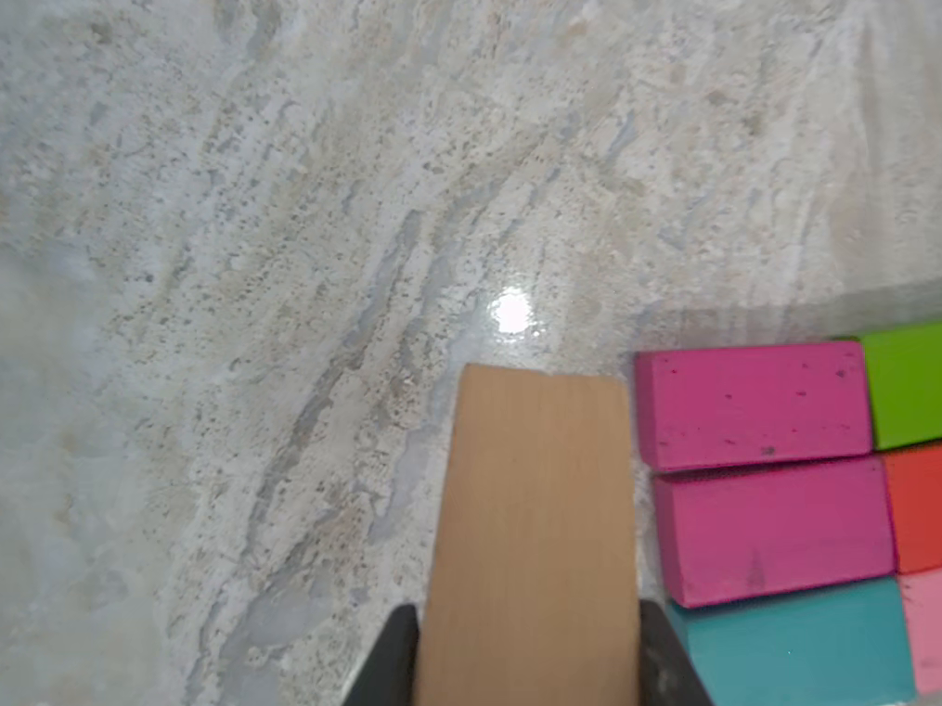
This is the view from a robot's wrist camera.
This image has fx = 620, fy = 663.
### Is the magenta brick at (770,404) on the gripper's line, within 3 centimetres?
No.

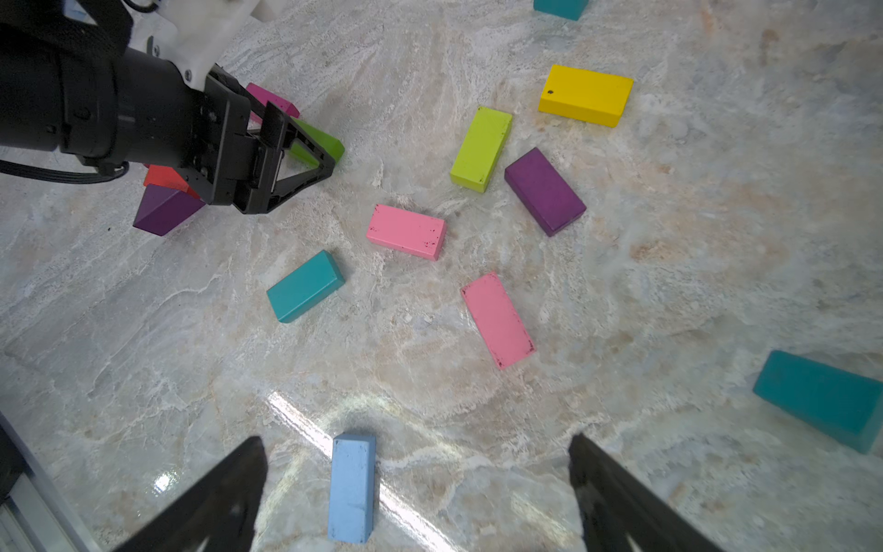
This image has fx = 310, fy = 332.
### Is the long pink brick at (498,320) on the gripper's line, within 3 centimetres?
No.

